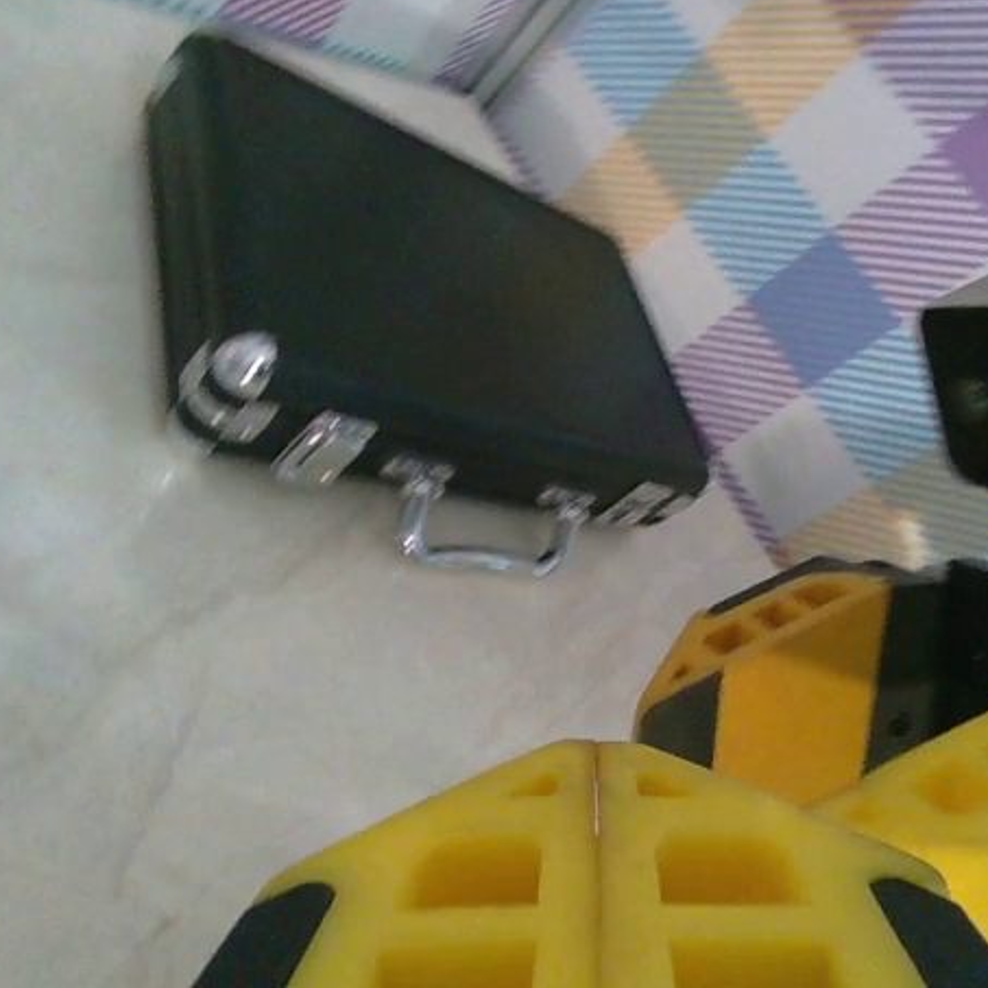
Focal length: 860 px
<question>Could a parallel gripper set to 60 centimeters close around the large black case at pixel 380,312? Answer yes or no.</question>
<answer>Yes.</answer>
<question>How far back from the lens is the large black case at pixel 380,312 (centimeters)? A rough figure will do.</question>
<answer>36 centimeters.</answer>
